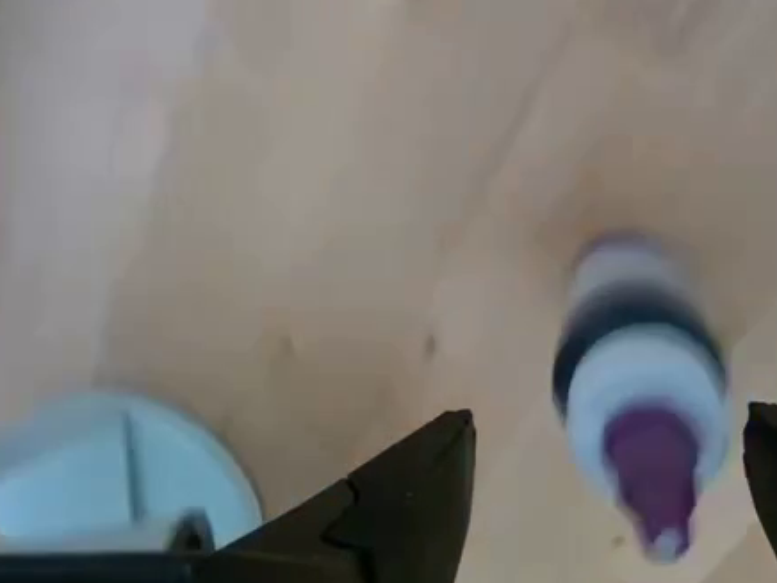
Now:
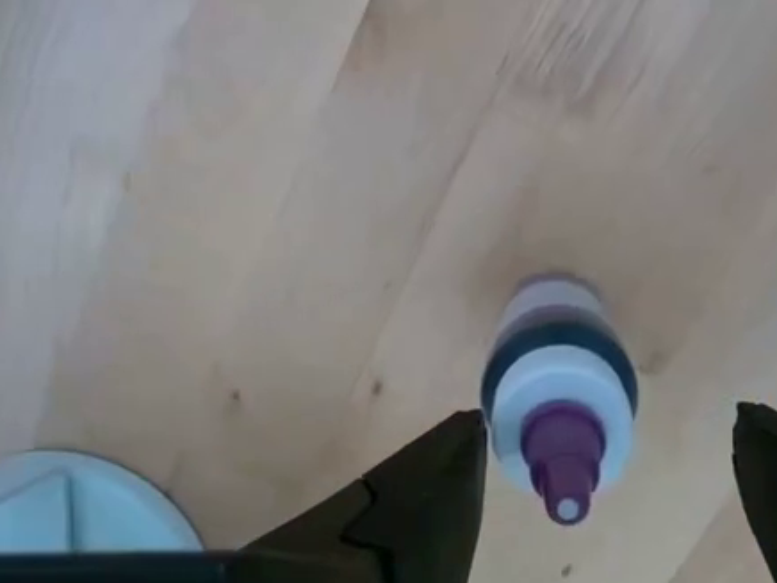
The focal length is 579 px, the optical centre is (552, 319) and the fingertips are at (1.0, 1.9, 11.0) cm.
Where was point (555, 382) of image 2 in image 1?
[636, 375]
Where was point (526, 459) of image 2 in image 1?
[614, 468]
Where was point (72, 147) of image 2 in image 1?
[107, 86]
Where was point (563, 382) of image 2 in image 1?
[644, 375]
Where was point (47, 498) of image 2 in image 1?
[106, 438]
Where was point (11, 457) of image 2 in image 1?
[73, 396]
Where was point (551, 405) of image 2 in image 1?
[635, 403]
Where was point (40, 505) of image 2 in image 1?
[101, 445]
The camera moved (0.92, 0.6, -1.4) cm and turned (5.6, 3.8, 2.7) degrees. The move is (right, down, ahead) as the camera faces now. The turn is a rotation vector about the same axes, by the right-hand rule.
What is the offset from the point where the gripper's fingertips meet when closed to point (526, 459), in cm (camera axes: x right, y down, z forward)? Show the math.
Match in image 1: (614, 468)
Lens distortion: small
Corrected for the turn = (614, 468) rotated by (-5.6, -3.8, -2.7) degrees = (585, 527)
Parallax in y = 527 − 459 = 68 px
Pixels from centre = 527 − 319 = 208 px
Depth = (focal length × move down − pixels from centre × move ahead) / parallax = (579 × 0.6 − 208 × (-1.4)) / 68 = (347.4 − (-291.2)) / 68 = 638.6 / 68 = 9.4 cm
Right of the camera = (x − centre x) × depth / focal length = (526 − 552) × 9.4 / 579 = -0.4 cm
Down from the camera = (y − centre y) × depth / focal length = (459 − 319) × 9.4 / 579 = 2.3 cm
Offset = (right, down, depth) − fingertips = (-0.4, 2.3, 9.4) − (1.0, 1.9, 11.0) = (-1.4, 0.4, -1.6) cm
Would the fingertips close on that exact spot? yes
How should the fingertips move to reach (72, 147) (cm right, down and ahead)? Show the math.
Match in image 1: (107, 86)
Lens distortion: small, but the point shifts too little to triangulate reliably
Depth by eye ≈ 17.8 cm
Right of the camera ≈ -15.0 cm
Down from the camera ≈ -5.4 cm
Offset = (right, down, depth) − fingertips = (-15.0, -5.4, 17.8) − (1.0, 1.9, 11.0) = (-16.0, -7.3, 6.8) cm
Would the fingertips close on that exact spot? no
